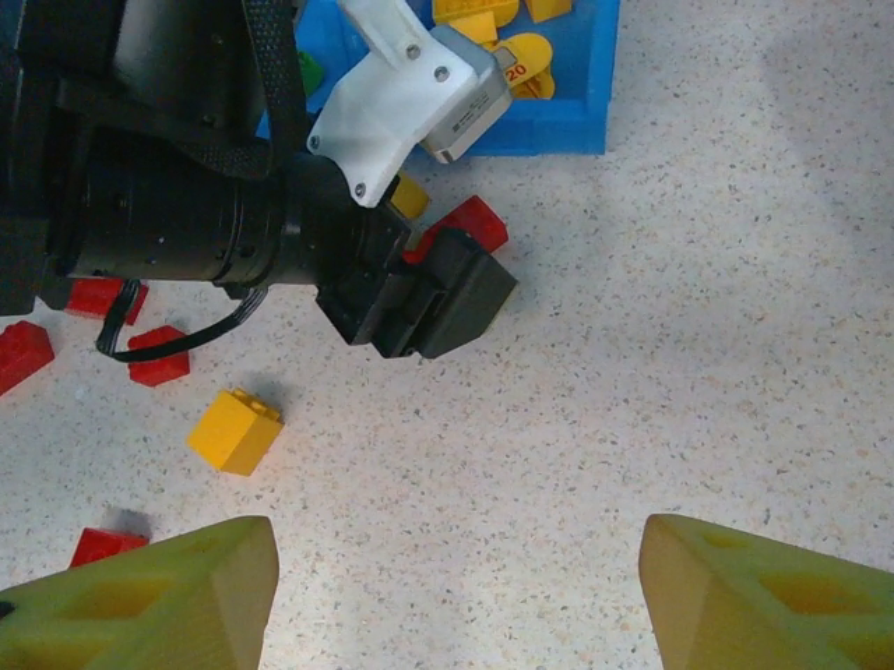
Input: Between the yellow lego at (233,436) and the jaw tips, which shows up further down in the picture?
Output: the jaw tips
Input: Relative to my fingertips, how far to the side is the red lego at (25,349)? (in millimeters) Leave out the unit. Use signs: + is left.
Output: 308
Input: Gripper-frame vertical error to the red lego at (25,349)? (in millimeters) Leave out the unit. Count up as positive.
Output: -106
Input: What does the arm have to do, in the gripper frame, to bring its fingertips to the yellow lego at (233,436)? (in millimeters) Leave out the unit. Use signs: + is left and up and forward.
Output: (126, -116, 189)
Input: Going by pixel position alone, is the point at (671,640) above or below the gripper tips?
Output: below
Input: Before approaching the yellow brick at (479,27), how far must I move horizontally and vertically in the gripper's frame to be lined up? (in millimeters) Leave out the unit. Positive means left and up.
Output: (-18, 101)
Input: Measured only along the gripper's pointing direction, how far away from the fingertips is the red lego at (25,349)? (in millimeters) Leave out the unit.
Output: 278
